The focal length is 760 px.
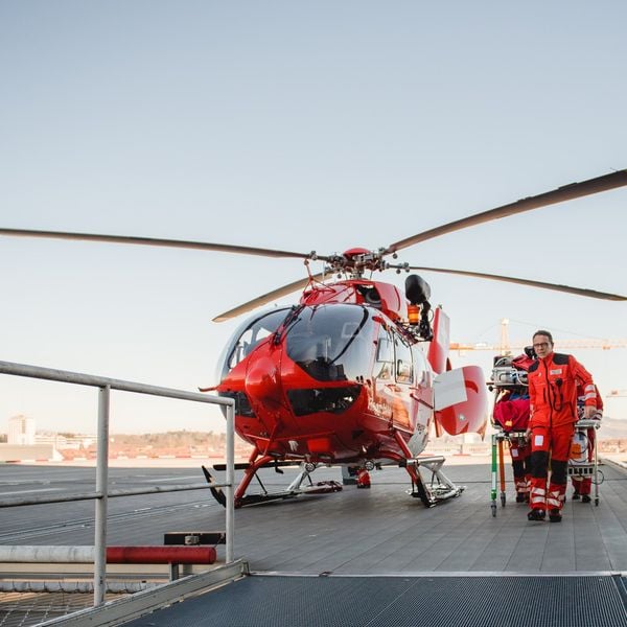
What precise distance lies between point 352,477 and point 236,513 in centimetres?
529

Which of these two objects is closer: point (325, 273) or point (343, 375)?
point (343, 375)

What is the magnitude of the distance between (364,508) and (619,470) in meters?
9.17

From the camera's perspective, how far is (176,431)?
4.62 m

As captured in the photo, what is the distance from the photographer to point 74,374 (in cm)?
360

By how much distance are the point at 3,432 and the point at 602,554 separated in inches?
171

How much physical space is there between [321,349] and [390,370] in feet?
3.84

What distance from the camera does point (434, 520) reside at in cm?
823

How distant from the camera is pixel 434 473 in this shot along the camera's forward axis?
11141mm

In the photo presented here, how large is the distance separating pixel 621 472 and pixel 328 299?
29.3 ft

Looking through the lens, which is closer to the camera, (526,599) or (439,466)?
(526,599)

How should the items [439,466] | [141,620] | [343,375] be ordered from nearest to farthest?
[141,620] < [343,375] < [439,466]

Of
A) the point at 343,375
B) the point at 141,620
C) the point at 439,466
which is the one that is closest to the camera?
the point at 141,620

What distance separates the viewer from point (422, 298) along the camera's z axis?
36.5ft

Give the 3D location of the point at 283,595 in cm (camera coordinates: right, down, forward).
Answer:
(-17, 164, 443)

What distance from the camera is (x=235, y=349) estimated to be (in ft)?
31.8

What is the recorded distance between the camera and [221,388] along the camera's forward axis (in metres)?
9.48

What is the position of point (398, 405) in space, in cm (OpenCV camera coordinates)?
(110, 119, 981)

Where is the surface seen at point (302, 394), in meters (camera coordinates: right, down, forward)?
(-0.13, 0.94, 8.84)

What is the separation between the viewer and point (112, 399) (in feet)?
12.8

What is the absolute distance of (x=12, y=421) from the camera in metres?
3.21

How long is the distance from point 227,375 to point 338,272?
2.62 metres

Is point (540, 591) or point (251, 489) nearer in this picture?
point (540, 591)
